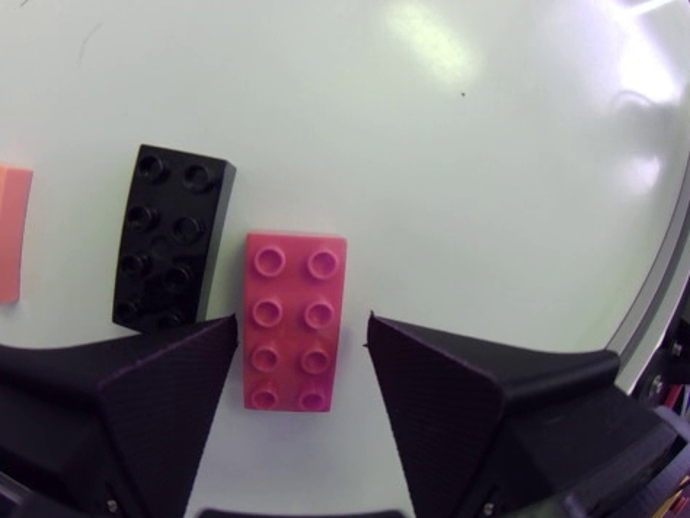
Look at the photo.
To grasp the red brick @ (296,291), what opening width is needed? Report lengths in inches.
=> 1.4
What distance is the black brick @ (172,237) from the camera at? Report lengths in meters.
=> 0.097
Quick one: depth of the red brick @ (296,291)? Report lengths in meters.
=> 0.115
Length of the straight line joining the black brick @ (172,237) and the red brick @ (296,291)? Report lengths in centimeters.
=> 4.6
